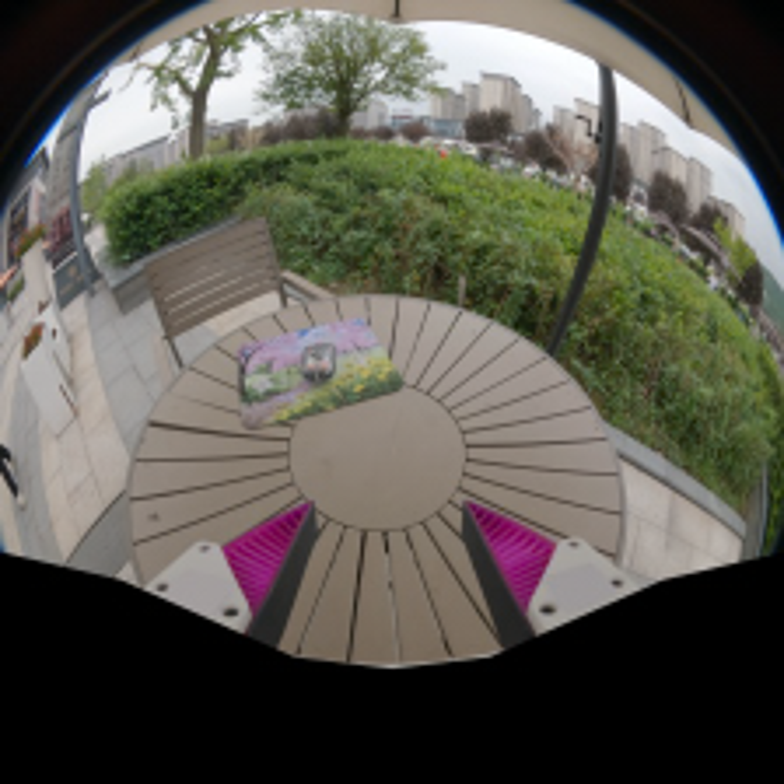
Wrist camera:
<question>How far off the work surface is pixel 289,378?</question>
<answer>0.0cm</answer>
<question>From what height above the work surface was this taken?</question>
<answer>36.8cm</answer>
